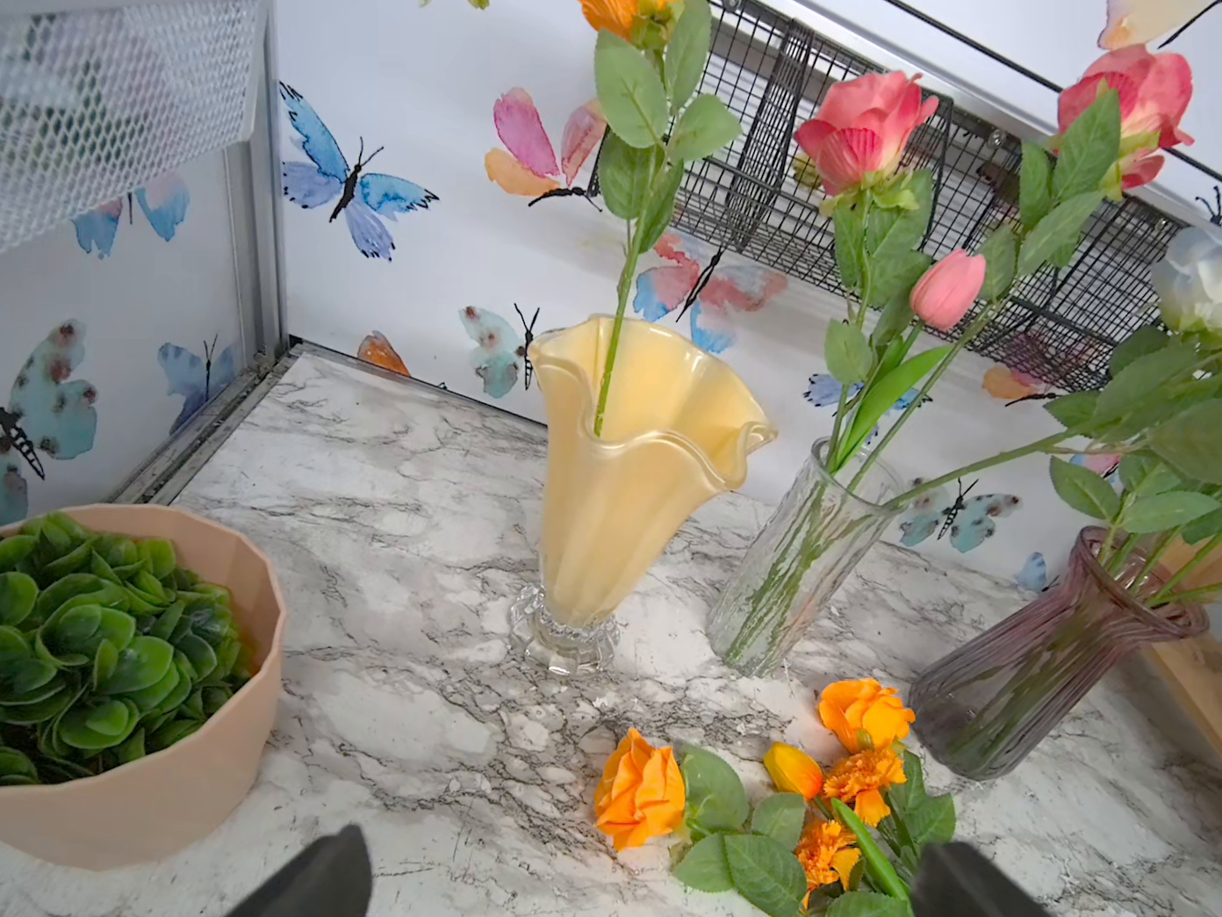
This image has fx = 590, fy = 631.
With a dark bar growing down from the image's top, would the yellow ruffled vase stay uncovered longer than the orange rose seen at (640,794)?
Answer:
no
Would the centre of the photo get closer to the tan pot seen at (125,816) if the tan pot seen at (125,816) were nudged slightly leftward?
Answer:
no
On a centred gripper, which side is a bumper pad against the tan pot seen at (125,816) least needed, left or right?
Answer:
right
